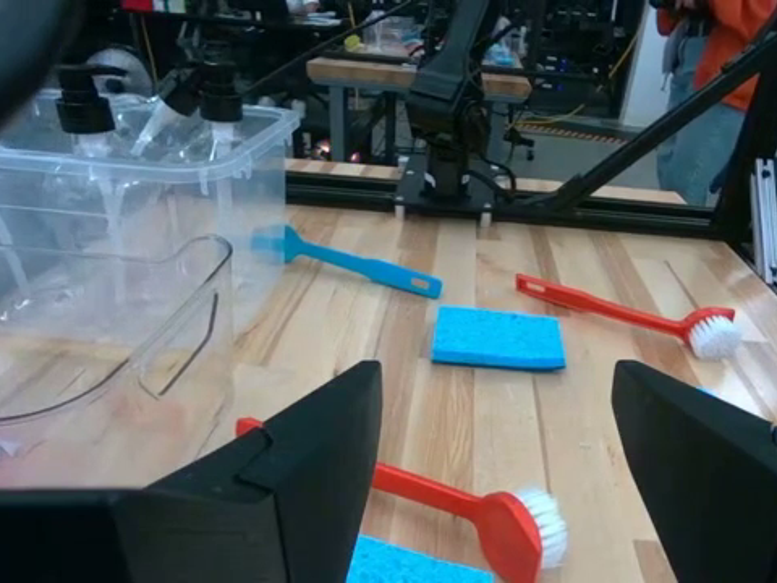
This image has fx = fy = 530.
To decrease the gap between the black bottle cap at x=84, y=110 and the sponge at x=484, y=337 by moving only the black bottle cap at x=84, y=110, do I sweep it right or left in the image?
Answer: right
As the camera sees it, on which side, left or right, is the sponge free to be touched without a sideways swipe also catching the black bottle cap at x=84, y=110?
Answer: right
